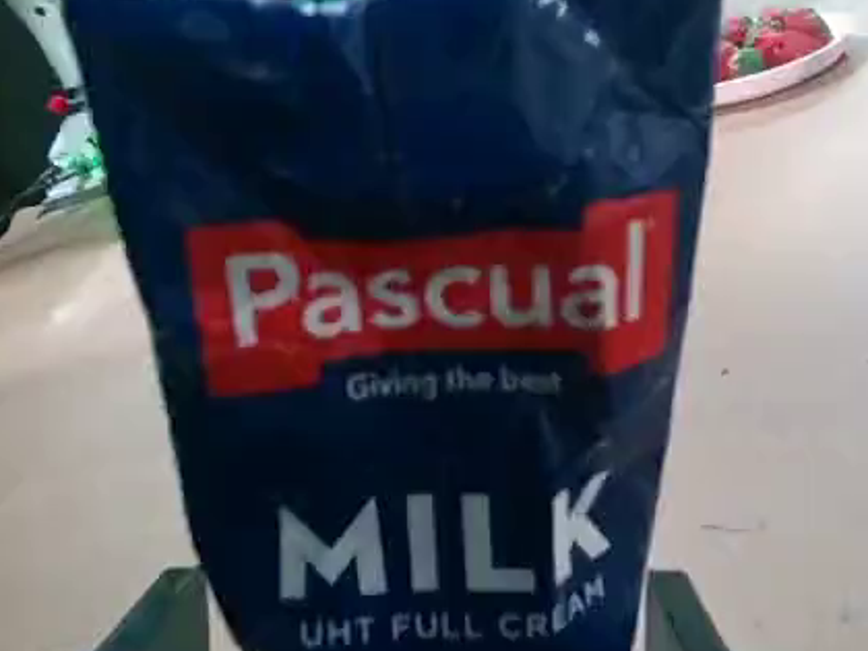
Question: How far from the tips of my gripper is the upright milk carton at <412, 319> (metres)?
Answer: around 0.083 metres

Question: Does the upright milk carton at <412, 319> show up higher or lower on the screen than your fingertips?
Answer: higher

